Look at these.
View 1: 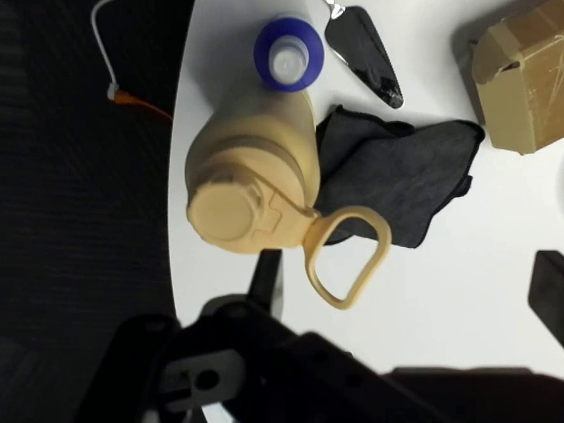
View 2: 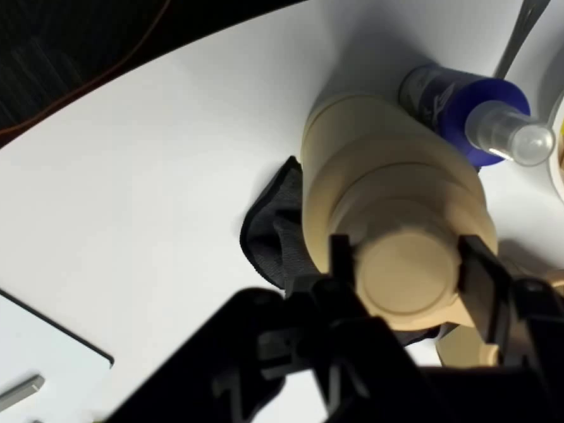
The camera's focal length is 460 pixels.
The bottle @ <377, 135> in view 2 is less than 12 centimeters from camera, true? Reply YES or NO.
NO
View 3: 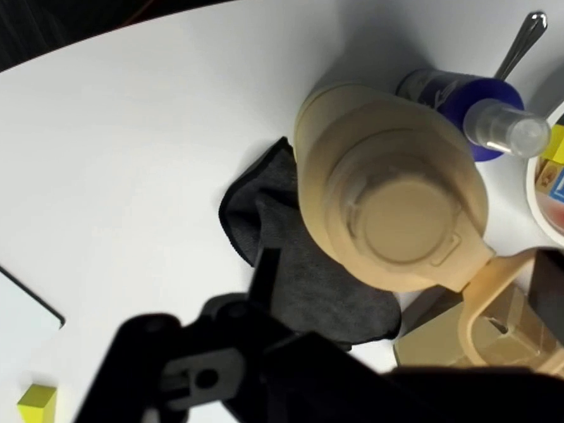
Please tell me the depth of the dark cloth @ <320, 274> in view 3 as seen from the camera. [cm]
40.3
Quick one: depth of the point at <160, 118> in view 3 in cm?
39.6
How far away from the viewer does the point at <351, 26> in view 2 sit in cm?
35.4
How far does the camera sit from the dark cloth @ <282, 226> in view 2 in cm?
37.3
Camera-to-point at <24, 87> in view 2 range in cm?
112.7
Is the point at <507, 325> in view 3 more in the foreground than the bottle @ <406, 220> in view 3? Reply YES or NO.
NO
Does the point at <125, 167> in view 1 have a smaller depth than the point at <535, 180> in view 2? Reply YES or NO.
NO
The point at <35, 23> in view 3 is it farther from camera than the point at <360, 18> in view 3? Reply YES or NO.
YES
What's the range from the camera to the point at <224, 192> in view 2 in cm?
40.6
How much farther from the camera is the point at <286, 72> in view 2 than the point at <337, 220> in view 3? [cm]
19.4
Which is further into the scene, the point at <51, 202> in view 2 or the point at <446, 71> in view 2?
point at <51, 202> in view 2
